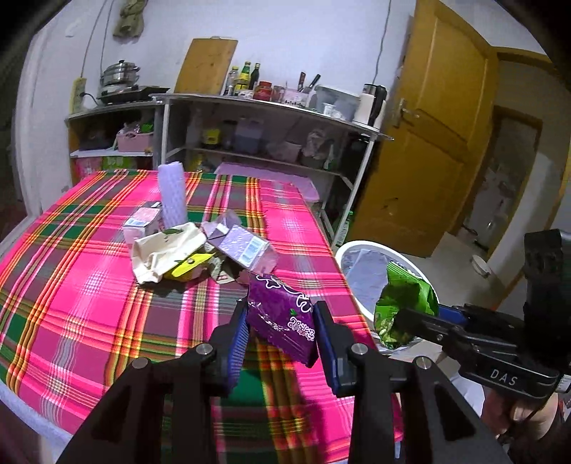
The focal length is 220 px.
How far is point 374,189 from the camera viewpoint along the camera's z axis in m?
1.180

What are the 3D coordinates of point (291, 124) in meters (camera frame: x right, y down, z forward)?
(0.055, -0.807, 1.245)

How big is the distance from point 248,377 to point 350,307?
15.3 cm

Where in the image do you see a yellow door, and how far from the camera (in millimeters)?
[439, 125], 906 millimeters

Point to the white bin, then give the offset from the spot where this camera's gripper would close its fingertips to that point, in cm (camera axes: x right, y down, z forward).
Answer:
[360,247], offset (16.5, -3.9, 31.4)

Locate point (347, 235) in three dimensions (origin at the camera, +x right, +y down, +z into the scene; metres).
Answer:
(0.408, -0.094, 1.361)

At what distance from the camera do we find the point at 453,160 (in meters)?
1.031

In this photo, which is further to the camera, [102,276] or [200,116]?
[200,116]

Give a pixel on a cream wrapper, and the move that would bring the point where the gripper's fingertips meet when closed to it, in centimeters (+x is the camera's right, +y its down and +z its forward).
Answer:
(167,251), offset (-12.3, -3.3, 8.0)

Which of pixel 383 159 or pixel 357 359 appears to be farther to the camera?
pixel 383 159

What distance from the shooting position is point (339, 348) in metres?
0.080

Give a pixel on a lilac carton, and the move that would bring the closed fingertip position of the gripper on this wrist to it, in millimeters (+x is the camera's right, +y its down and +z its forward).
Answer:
(244, 245), offset (-40, -40, 100)

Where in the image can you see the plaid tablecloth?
(89, 303)

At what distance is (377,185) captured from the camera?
1.163 m

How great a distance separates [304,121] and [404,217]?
36.01 inches

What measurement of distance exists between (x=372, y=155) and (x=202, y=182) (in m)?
1.045

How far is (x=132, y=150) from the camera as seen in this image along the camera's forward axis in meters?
0.832

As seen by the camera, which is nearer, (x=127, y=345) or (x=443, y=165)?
(x=127, y=345)

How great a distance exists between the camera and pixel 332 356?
0.077 meters

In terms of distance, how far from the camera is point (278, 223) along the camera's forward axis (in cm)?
38.1

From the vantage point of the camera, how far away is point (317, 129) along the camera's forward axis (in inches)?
41.37

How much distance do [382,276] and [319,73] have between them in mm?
1300

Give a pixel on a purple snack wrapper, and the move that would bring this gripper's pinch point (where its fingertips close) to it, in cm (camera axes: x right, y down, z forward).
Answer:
[281,317], offset (0.0, 0.0, -2.2)
